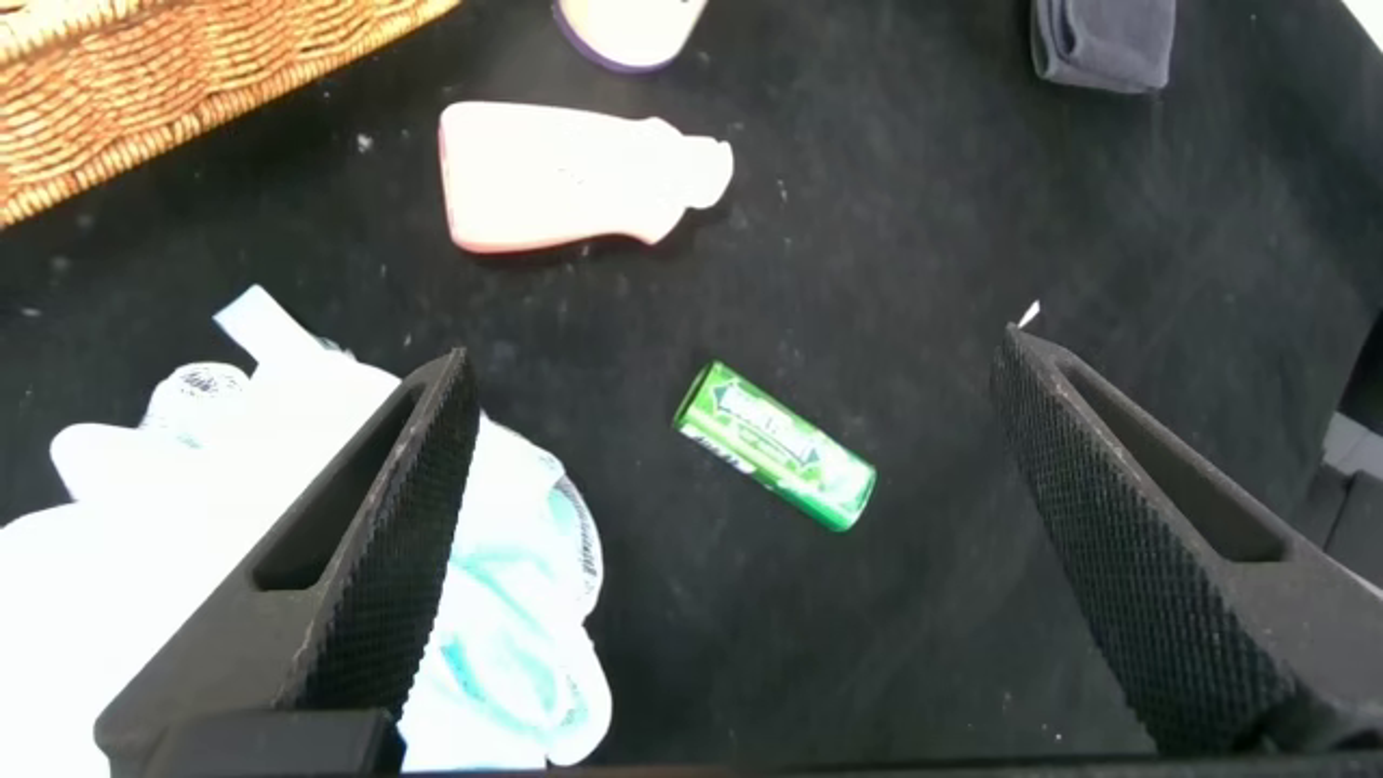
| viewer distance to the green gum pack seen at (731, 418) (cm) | 26.5 |
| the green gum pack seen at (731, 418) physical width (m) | 0.029 |
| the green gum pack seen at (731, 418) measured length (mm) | 82 |
